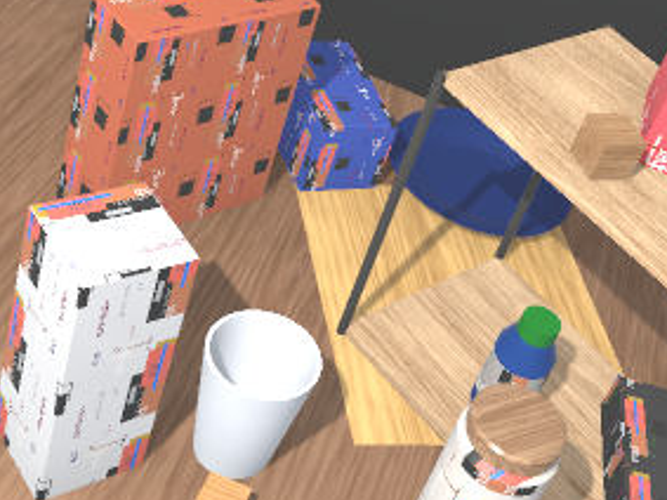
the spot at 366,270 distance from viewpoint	37.7in
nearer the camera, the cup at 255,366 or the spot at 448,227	the cup at 255,366
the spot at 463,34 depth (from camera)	57.6in
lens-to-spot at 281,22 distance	37.5in
